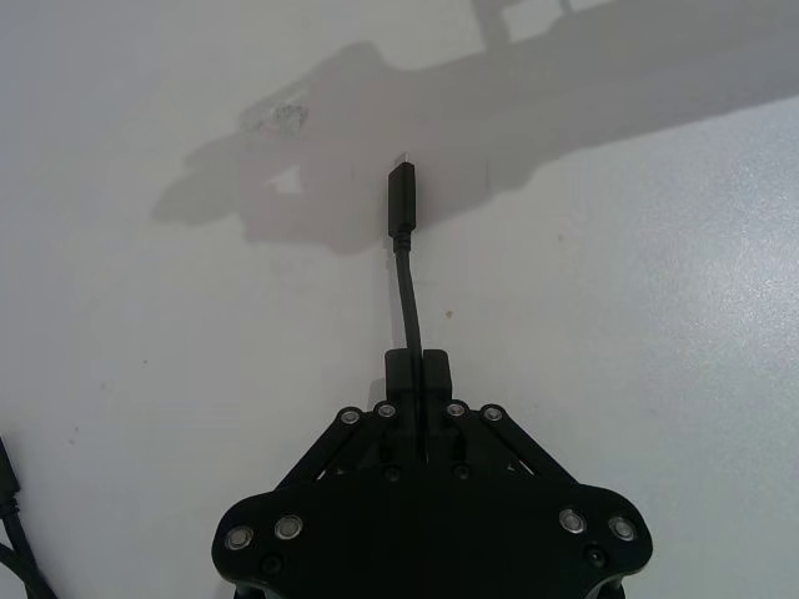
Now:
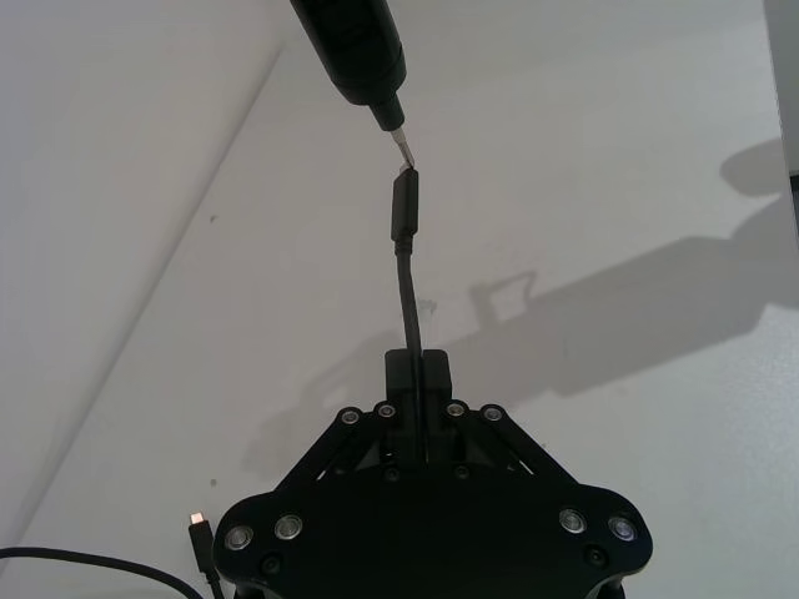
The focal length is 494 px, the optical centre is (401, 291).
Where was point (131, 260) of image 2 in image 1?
out of view
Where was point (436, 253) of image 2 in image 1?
[318, 40]
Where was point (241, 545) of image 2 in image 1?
on the gripper
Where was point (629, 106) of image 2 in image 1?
out of view
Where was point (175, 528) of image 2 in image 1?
out of view
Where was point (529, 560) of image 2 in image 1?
on the gripper
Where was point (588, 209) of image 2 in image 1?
out of view
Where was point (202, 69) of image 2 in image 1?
out of view
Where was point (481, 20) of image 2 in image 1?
out of view
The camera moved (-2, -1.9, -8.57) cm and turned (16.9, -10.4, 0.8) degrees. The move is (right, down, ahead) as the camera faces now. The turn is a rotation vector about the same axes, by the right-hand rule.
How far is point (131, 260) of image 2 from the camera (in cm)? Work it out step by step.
Match in image 1: out of view, so can't triangulate
Depth by eye ≈ 44.1 cm
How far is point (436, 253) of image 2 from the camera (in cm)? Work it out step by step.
Match in image 1: (318, 40)
Lens distortion: small
Without the rotation = (318, 40) rotated by (-16.9, 10.4, -0.8) degrees = (410, 206)
Shift in y = 206 − 253 = -47 px
Pixels from centre = 206 − 291 = -85 px
Depth = (focal length × move down − pixels from centre × move ahead) / shift = (494 × (-1.9) − (-85) × (-8.57)) / (-47) = (-938.6 − 728.45) / (-47) = -1667.05 / (-47) = 35.5 cm
